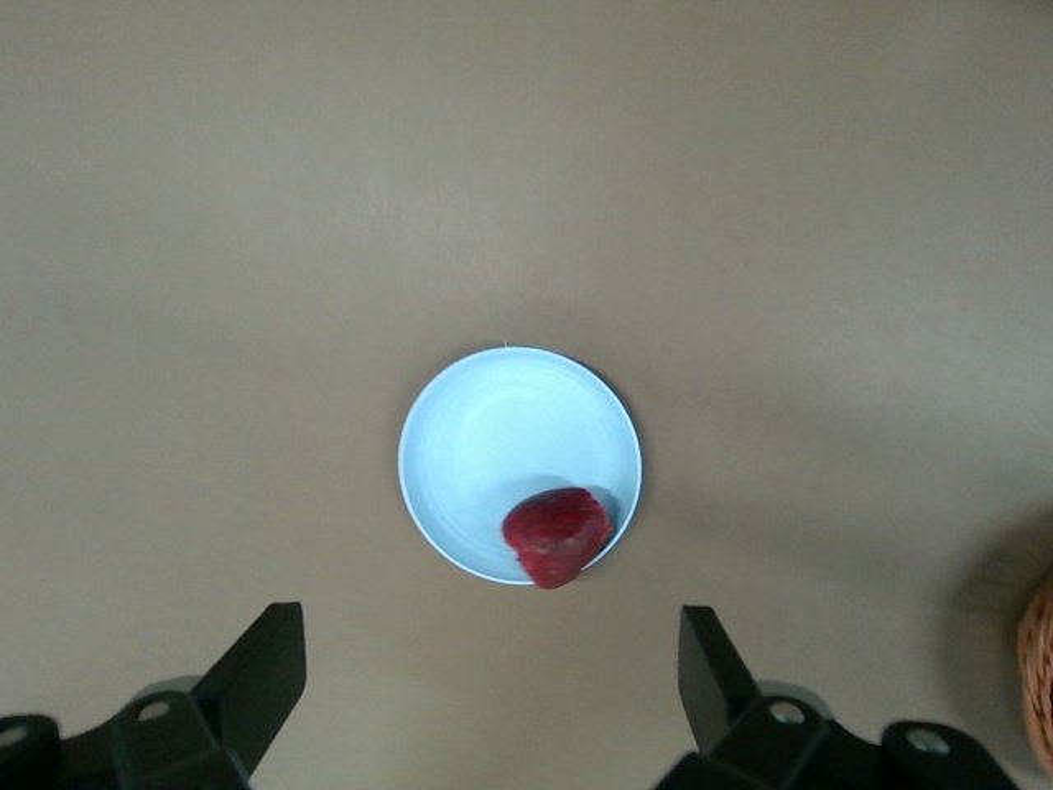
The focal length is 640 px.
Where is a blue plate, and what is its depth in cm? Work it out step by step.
Pixel: (514, 423)
Endpoints: (406, 498), (634, 428)
Span in the image = √((634 − 406)² + (498 − 428)²) = 239 px
Actual span ≈ 19.8 cm
Depth = focal length × actual span / span in the image = 640 × 19.8 / 239 = 53.0 cm
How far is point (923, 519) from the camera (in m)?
0.514
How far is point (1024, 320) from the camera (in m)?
0.482
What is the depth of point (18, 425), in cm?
59.4
